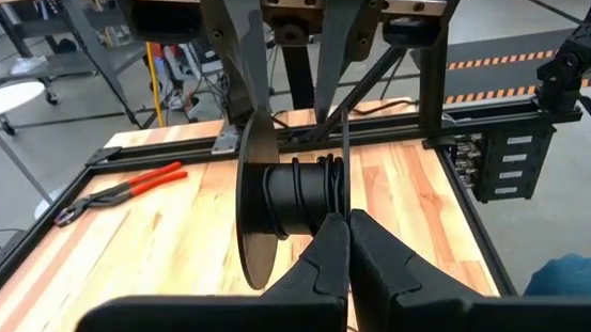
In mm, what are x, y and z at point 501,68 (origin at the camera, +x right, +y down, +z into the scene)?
(1485, -700, 2416)

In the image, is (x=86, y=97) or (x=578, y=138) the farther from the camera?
(x=86, y=97)

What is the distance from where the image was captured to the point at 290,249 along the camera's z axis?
1.733 ft

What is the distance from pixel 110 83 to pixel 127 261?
2481 mm

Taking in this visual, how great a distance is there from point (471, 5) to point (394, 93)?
7.551ft

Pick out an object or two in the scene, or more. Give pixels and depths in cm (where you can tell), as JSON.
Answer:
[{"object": "thin black cord", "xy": [331, 187]}, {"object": "black spool", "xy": [298, 193], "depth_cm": 13.1}]

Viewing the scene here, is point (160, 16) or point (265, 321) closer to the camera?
point (265, 321)

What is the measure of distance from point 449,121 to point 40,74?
3414 millimetres

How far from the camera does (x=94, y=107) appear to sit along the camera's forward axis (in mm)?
3272

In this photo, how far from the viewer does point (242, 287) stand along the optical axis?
1.603 feet

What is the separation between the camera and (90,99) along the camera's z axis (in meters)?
3.44

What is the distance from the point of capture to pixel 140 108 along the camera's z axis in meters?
2.96

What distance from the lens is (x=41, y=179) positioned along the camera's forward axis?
2377 mm

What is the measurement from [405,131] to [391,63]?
0.15 metres

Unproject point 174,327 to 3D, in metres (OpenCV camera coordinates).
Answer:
(-0.012, 0.016, 0.035)

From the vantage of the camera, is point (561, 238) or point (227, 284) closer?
point (227, 284)

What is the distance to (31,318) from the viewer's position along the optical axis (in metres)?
0.51

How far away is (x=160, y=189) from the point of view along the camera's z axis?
0.71m
